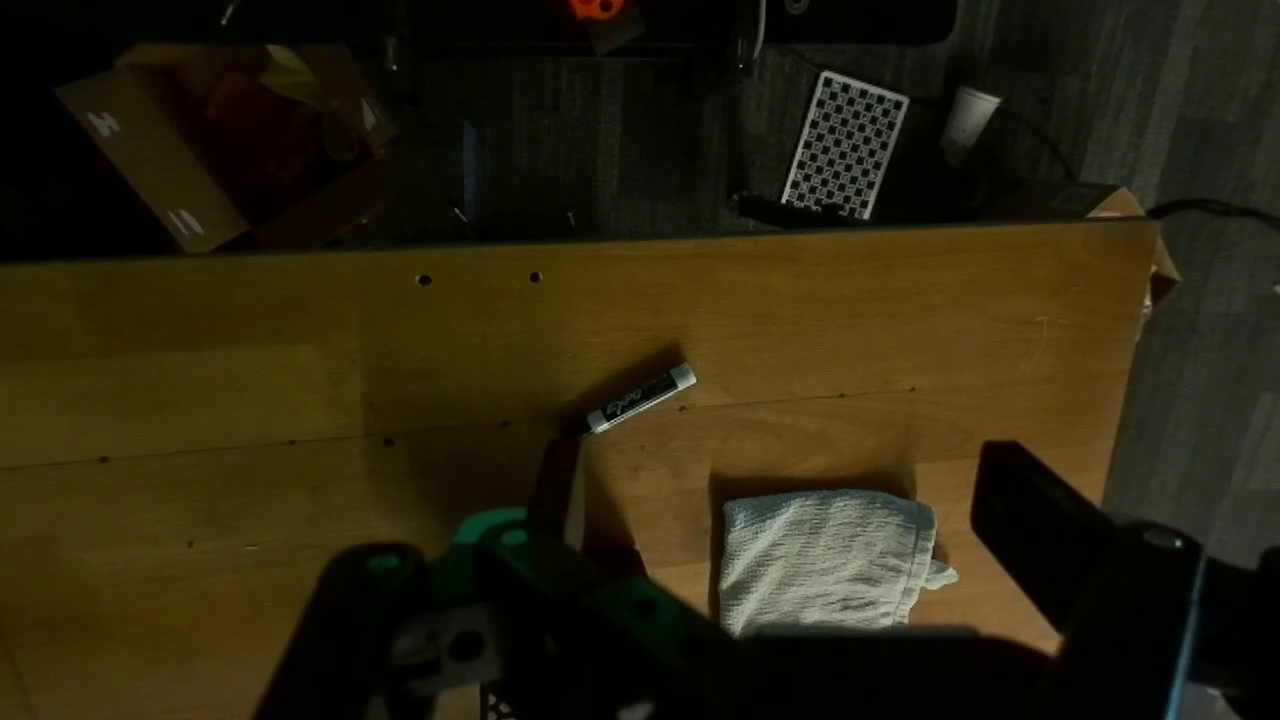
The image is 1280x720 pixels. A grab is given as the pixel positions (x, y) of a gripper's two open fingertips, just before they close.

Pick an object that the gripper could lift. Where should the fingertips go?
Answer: [[628, 376], [648, 412]]

